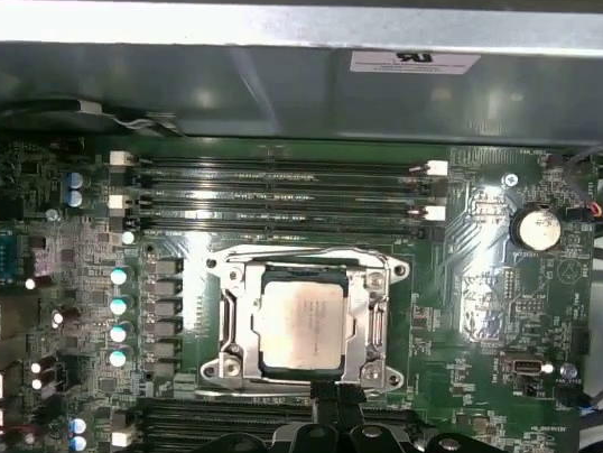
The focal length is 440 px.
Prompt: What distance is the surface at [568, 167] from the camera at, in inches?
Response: Looks like 8.5 inches.

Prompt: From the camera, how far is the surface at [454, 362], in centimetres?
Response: Its depth is about 22.4 centimetres.

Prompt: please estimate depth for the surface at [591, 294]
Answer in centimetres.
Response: Roughly 23.4 centimetres from the viewpoint.

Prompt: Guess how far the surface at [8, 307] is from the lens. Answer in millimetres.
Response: Its depth is about 210 millimetres.

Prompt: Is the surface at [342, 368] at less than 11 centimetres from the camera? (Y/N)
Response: N

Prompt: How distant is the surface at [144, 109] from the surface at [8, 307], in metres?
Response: Just about 0.117 metres.

